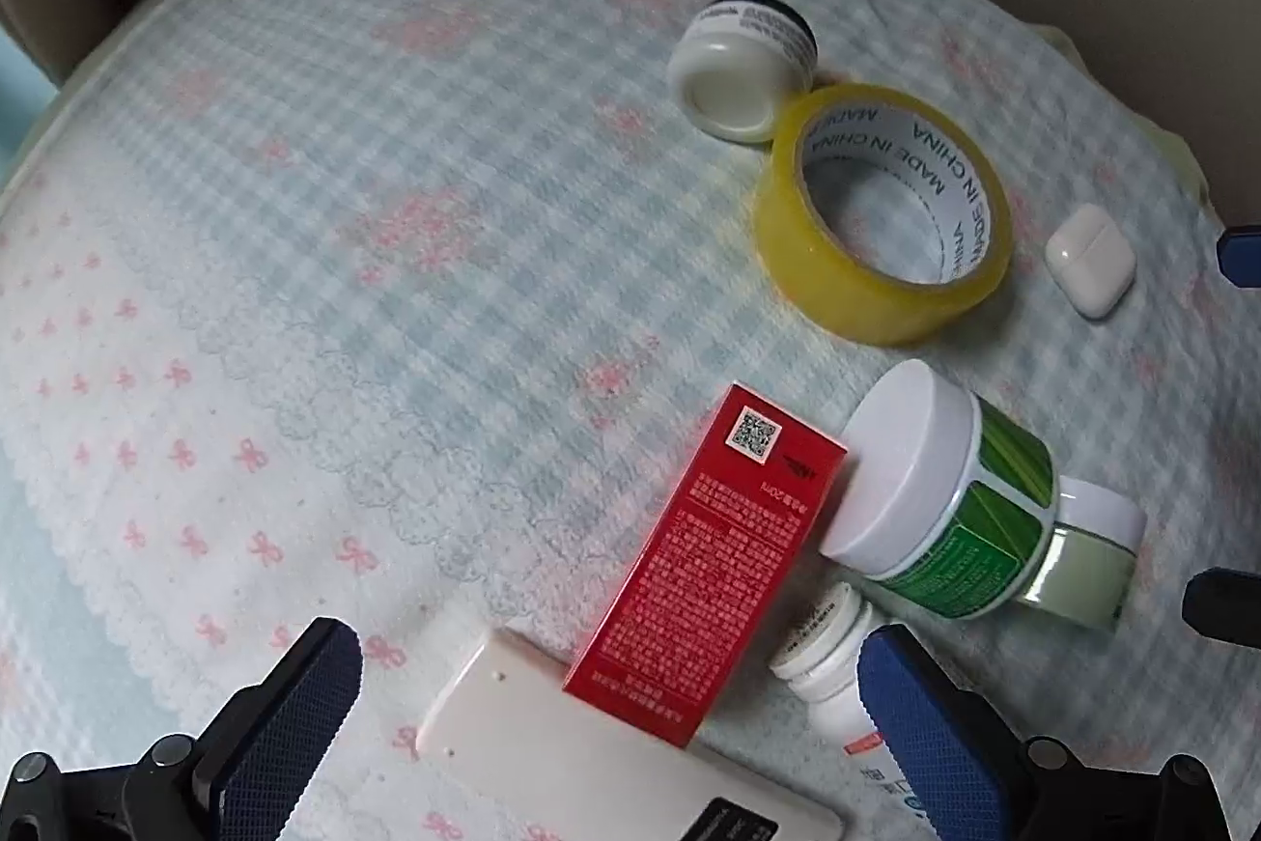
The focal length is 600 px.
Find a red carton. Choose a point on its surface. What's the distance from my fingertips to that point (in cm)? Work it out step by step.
Where the fingertips would meet: pixel (609, 626), depth ~ 13.1 cm
Red carton: pixel (700, 563), depth ~ 16.6 cm
Ahead = object depth - fingertip depth = 16.6 - 13.1 = 3.5 cm
Right of the fingertips ~ 2.6 cm
Down from the fingertips ~ -0.9 cm
Distance = sqrt(ahead**2 + right**2 + down**2) = sqrt(3.5**2 + 2.6**2 + (-0.9)**2) = 4.5 cm
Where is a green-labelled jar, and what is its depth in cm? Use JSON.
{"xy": [951, 495], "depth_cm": 14.6}
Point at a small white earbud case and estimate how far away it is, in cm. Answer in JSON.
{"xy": [1091, 259], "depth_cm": 20.5}
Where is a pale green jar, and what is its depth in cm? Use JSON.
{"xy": [1086, 553], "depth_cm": 14.3}
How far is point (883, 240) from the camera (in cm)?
22.2
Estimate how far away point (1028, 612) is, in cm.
20.4
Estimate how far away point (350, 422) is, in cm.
21.6
